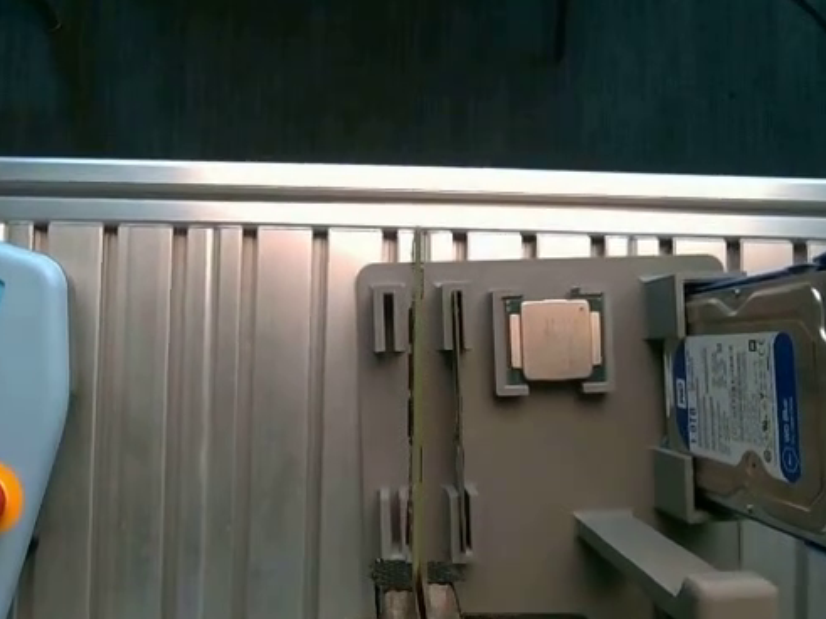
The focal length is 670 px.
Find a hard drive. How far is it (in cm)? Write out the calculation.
Location: (764, 417)
Edges: (787, 272), (797, 534)
Size in the image = √((797 - 787)² + (534 - 272)²) = 262 px
True size ≈ 10.2 cm
Depth = focal length × true size / size in the image = 670 × 10.2 / 262 = 26.1 cm
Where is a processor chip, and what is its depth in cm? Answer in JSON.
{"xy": [552, 338], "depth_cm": 35.6}
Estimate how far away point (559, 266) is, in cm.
37.3
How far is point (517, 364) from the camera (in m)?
0.356
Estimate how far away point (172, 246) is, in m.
0.378
